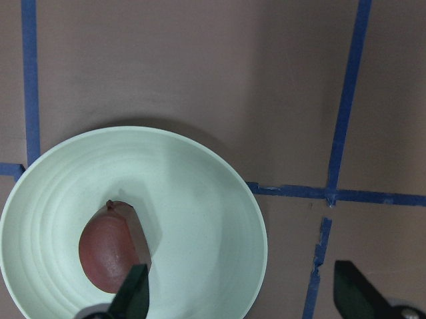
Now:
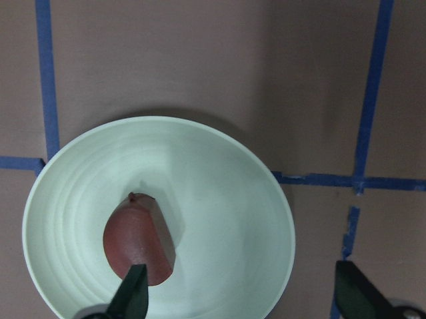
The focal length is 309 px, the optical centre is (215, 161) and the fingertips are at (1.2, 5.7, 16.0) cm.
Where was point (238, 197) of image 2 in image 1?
[215, 206]
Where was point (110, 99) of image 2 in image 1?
[92, 108]
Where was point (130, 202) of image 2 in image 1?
[107, 210]
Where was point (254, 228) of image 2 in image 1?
[229, 237]
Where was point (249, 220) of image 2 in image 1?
[224, 229]
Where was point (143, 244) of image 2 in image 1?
[118, 252]
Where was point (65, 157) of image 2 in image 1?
[45, 164]
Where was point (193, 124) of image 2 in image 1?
[172, 135]
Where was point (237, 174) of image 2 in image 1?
[214, 183]
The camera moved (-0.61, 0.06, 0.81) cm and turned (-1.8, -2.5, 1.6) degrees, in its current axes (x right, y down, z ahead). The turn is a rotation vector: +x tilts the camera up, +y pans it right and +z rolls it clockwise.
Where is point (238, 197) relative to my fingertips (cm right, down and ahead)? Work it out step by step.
Match in image 1: (215, 206)
Lens distortion: small
Corrected for the turn = (215, 206) rotated by (1.8, 2.5, -1.6) degrees = (230, 196)
Disparity in x = 230 - 238 = -8 px, too small to triangulate
Estimated depth ≈ 24.2 cm
Right of the camera = (x - centre x) * depth / focal length = (238 - 215) * 24.2 / 309 = 1.8 cm
Down from the camera = (y - centre y) * depth / focal length = (197 - 161) * 24.2 / 309 = 2.8 cm
Offset = (right, down, depth) - fingertips = (1.8, 2.8, 24.2) - (1.2, 5.7, 16.0) = (0.6, -2.9, 8.2) cm
Would closing now pinch that exact spot? no
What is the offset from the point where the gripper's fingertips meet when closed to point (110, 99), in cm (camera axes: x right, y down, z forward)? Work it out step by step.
Match in image 1: (92, 108)
Lens distortion: small
Corrected for the turn = (92, 108) rotated by (1.8, 2.5, -1.6) degrees = (105, 102)
Disparity in x = 105 - 110 = -5 px, too small to triangulate
Estimated depth ≈ 22.7 cm
Right of the camera = (x - centre x) * depth / focal length = (110 - 215) * 22.7 / 309 = -7.7 cm
Down from the camera = (y - centre y) * depth / focal length = (99 - 161) * 22.7 / 309 = -4.6 cm
Offset = (right, down, depth) - fingertips = (-7.7, -4.6, 22.7) - (1.2, 5.7, 16.0) = (-8.9, -10.3, 6.7) cm
Would closing now pinch that exact spot? no
